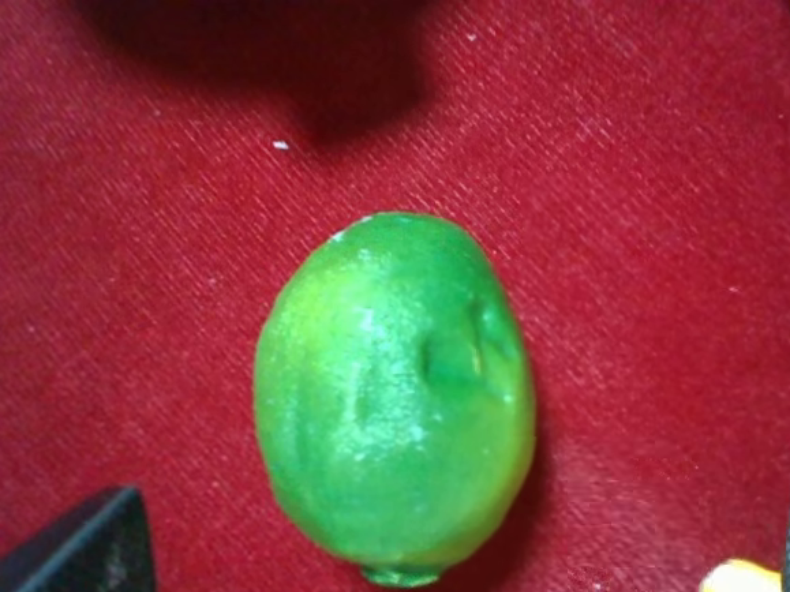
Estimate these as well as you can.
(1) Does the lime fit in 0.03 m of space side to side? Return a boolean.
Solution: false
